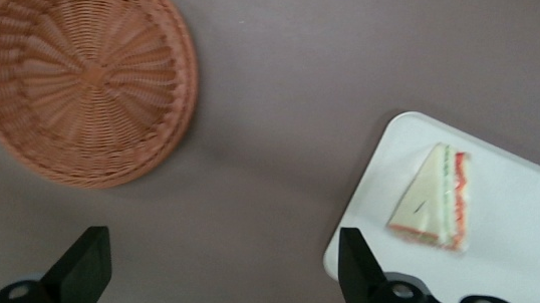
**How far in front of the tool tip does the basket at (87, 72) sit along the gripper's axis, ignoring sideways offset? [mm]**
Roughly 384 millimetres.

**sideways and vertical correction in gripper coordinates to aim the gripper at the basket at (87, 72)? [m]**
Move 0.218 metres to the left and 0.039 metres up.

